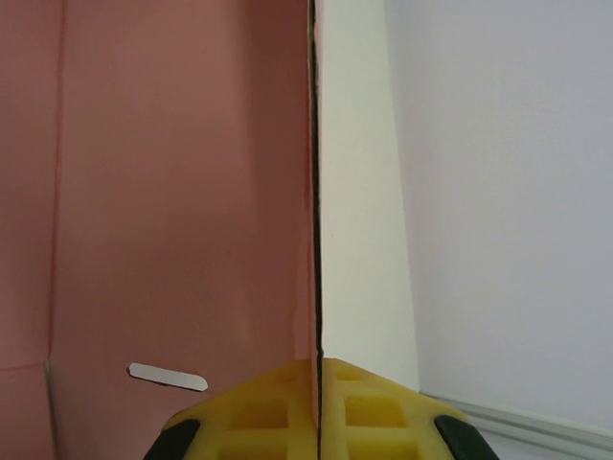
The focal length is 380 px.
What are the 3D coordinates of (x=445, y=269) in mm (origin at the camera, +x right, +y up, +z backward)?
(190, -55, -516)

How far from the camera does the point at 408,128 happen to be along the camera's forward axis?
0.47 meters

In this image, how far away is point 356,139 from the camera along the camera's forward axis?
1.192ft

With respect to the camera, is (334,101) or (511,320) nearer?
(334,101)

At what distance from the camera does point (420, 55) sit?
0.43 metres

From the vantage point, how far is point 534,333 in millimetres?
488

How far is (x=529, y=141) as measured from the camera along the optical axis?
41.3 cm

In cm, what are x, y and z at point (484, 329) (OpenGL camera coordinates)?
(24.6, -13.9, -52.0)

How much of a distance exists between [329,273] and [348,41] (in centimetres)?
20.9

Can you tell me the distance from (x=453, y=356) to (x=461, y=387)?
0.196 ft

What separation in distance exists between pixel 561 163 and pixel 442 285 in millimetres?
213

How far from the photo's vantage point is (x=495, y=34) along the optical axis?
39.1 cm

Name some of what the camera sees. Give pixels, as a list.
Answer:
- paper box [182,192]

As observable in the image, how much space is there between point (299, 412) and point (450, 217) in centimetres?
46.3

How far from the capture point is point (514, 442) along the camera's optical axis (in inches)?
21.60

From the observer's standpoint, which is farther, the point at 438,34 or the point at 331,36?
the point at 438,34

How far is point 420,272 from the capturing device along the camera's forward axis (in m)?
0.54

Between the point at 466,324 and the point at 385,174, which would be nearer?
the point at 385,174
